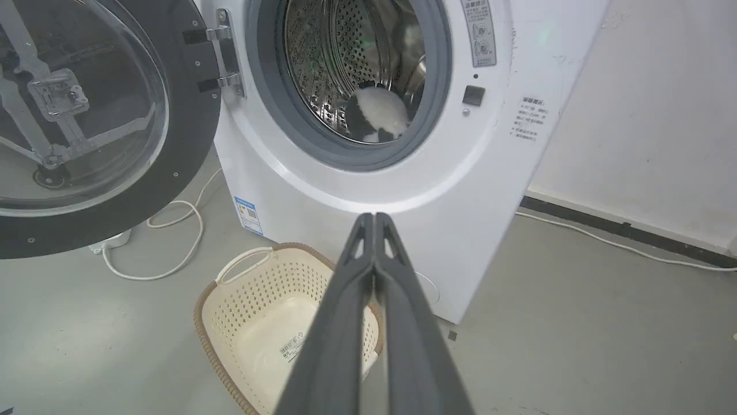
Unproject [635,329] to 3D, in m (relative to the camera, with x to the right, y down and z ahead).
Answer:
(0.629, 0.290, 0.621)

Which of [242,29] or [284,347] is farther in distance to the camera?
[284,347]

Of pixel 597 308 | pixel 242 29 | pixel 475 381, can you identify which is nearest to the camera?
pixel 242 29

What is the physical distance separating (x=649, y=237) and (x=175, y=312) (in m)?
1.302

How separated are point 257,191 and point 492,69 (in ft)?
1.765

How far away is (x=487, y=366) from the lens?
56.4 cm

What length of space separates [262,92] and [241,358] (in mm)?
509

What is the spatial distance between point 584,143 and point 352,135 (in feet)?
2.145

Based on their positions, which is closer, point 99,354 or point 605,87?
point 99,354

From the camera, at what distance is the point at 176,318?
61.5 centimetres

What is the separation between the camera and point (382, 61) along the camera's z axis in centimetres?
73.5

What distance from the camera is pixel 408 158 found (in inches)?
17.53

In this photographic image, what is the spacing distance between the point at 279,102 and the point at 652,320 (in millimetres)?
979

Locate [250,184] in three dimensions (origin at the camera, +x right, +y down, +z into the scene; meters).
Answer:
(-0.269, -0.048, 0.658)

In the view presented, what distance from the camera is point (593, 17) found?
0.245 meters

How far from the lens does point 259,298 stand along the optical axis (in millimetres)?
606

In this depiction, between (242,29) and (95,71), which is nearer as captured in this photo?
(95,71)

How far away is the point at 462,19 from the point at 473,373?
0.606 m

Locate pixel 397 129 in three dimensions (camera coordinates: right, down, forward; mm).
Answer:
(72, -173, 647)

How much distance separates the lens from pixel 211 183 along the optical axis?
1019mm

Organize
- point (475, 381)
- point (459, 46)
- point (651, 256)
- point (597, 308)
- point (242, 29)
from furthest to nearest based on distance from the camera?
point (651, 256) → point (597, 308) → point (475, 381) → point (242, 29) → point (459, 46)

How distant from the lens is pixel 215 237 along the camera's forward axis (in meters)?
0.806

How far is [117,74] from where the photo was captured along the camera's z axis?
365 millimetres
